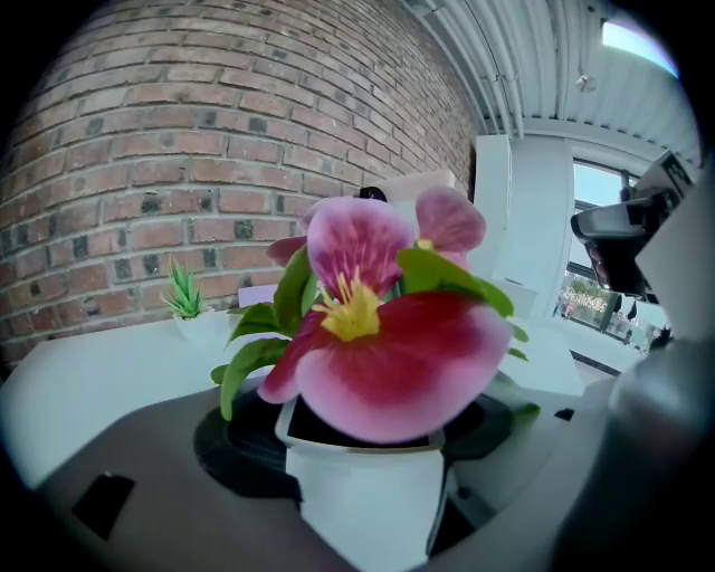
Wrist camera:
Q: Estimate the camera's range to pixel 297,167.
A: The camera is 13.3 inches from pixel 297,167.
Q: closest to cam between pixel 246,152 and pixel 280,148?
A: Pixel 246,152 is closer to the camera.
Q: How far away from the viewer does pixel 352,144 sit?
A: 16.0 inches or so.
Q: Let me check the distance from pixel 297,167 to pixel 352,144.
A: They're about 7.7 inches apart.
